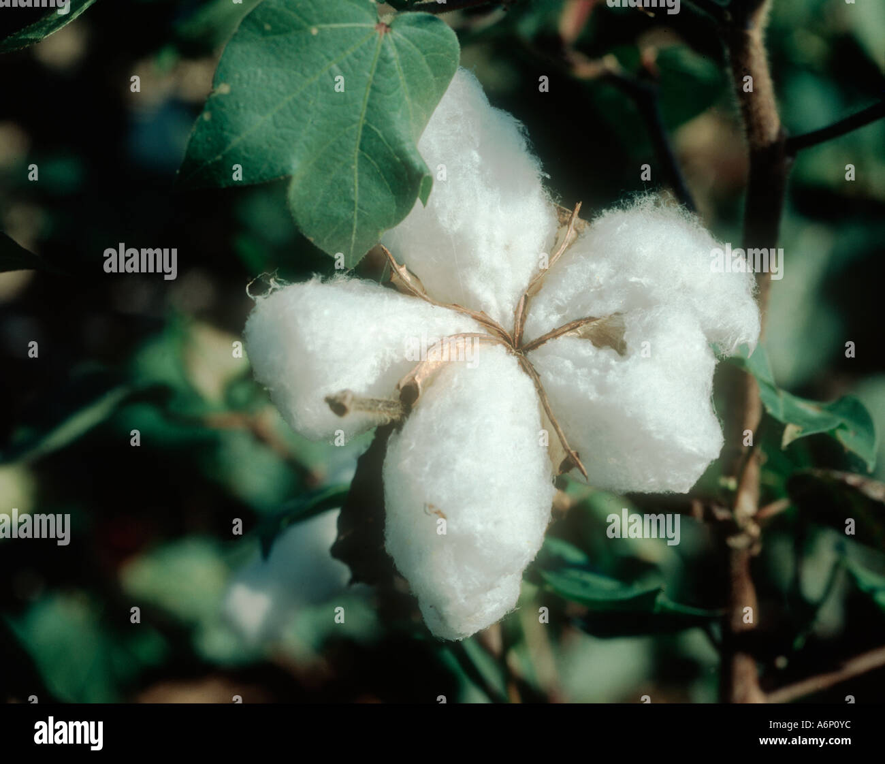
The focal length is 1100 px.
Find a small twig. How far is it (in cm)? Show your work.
Position in the image: (655, 129)
Endpoints: (624, 73), (693, 211)
Size in the image = sqrt((693 - 624)^2 + (211 - 73)^2) = 154 px
Physical size: about 2.8 cm
Distance = focal length * physical size / size in the image = 1100 * 2.8 / 154 = 20.0 cm
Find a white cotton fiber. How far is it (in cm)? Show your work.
Position in the image: (469, 493)
Endpoints: (453, 637), (485, 347)
Size in the image = sqrt((485 - 453)^2 + (637 - 347)^2) = 292 px
Physical size: about 3.7 cm
Distance = focal length * physical size / size in the image = 1100 * 3.7 / 292 = 13.9 cm
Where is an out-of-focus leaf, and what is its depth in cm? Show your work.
Position in the image: (613, 595)
Endpoints: (539, 565), (714, 619)
Size in the image = sqrt((714 - 539)^2 + (619 - 565)^2) = 183 px
Physical size: about 3.3 cm
Distance = focal length * physical size / size in the image = 1100 * 3.3 / 183 = 19.8 cm
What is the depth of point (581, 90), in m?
0.235
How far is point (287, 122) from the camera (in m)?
0.138
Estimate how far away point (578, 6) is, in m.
0.217
